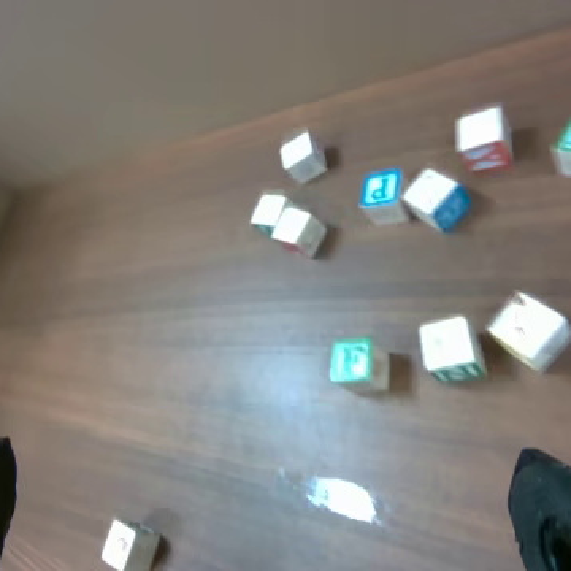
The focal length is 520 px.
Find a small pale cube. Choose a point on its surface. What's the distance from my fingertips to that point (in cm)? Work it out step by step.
Where the fingertips would meet: at (261, 472), depth ≈ 9.5 cm
Small pale cube: at (449, 343), depth ≈ 31.2 cm
Ahead = object depth − fingertip depth = 31.2 − 9.5 = 21.7 cm
Right of the fingertips ≈ 11.3 cm
Down from the fingertips ≈ 0.1 cm
Straight-line distance = √(ahead² + right² + down²) = √(21.7² + 11.3² + 0.1²) = 24.5 cm
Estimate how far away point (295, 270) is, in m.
0.450
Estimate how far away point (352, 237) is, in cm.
42.8
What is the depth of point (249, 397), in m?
0.423
